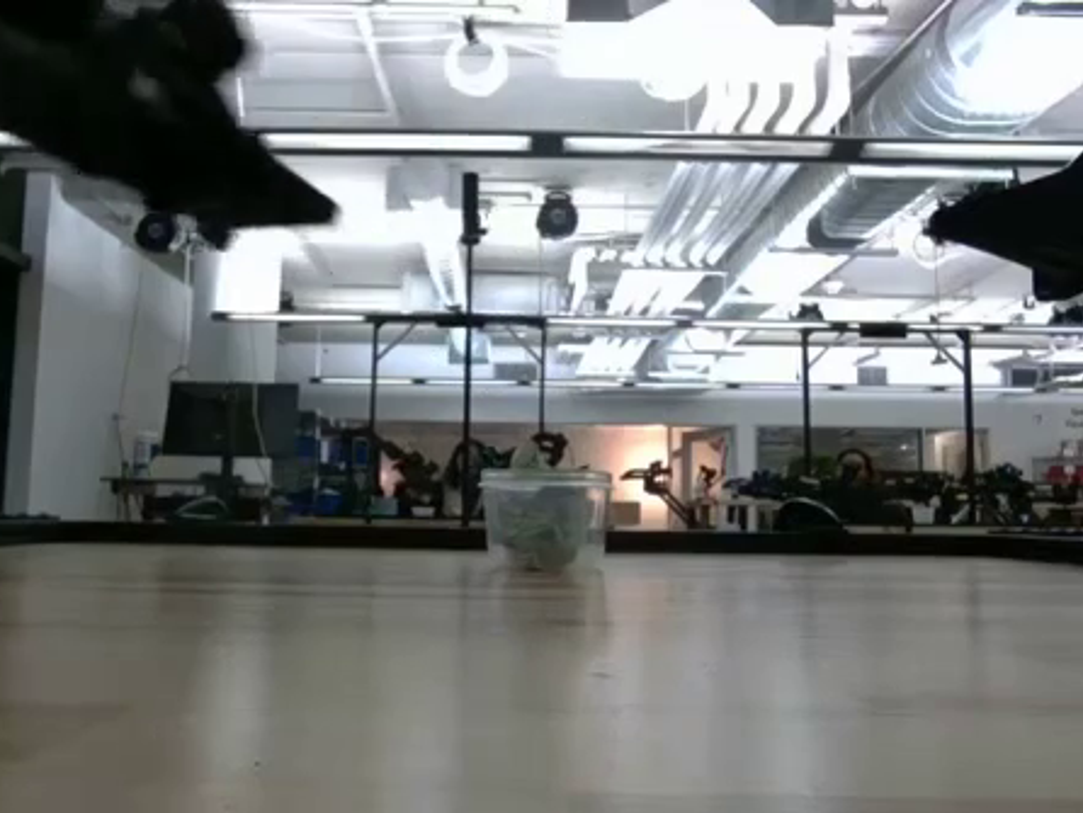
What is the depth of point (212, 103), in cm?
38.4
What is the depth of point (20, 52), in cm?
39.1
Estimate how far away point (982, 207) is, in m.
0.403
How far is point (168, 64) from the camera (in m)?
0.393
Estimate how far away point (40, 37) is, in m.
0.399
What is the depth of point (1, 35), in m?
0.392
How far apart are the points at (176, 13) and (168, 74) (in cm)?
3.4
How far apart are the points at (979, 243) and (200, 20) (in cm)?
41.6
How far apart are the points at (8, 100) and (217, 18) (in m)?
0.110
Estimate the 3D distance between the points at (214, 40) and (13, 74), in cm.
9.8
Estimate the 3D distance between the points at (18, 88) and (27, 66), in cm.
1.2
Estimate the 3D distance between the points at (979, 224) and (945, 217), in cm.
1.6
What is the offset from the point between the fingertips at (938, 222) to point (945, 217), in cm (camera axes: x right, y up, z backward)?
0.1, 0.1, 0.6
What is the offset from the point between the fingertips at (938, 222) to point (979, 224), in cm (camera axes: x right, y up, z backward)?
1.3, -0.5, 1.4
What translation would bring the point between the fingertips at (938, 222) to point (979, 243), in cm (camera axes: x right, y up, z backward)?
1.9, -1.3, 0.4
